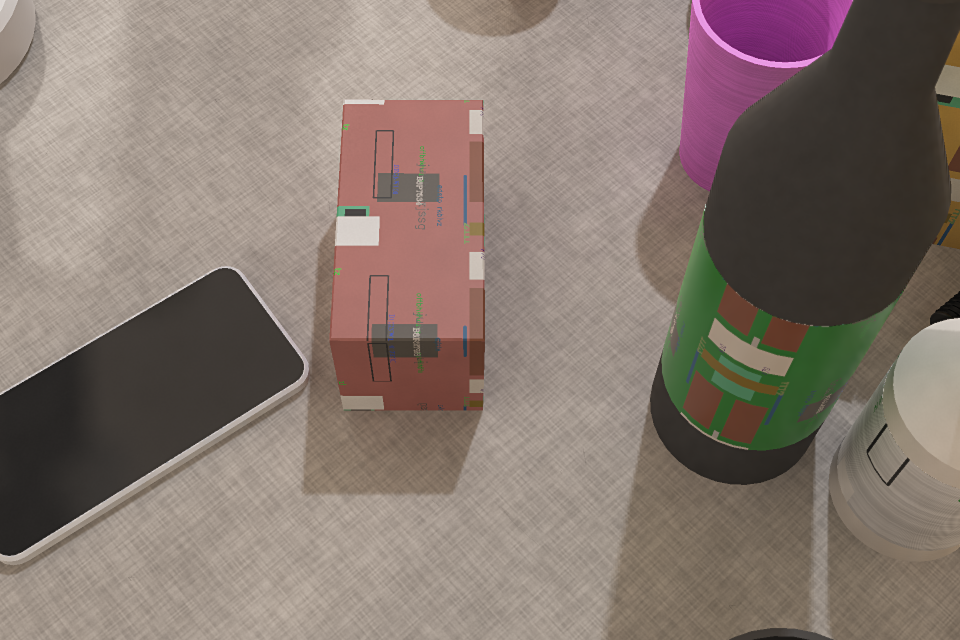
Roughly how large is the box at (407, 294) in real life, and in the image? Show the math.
Real size ≈ 14.0 cm
Opposite edges: (407, 100), (407, 409)
Apparent size = 409 - 100 = 309 px
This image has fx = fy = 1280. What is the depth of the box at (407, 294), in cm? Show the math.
Depth = focal length × real size / apparent size = 1280 × 14.0 / 309 = 58.0 cm
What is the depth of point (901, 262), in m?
0.408
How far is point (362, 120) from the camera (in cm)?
57.6
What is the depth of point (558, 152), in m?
0.655
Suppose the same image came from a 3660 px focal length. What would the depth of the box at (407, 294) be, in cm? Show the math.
Depth = focal length × real size / apparent size = 3660 × 14.0 / 309 = 165.8 cm
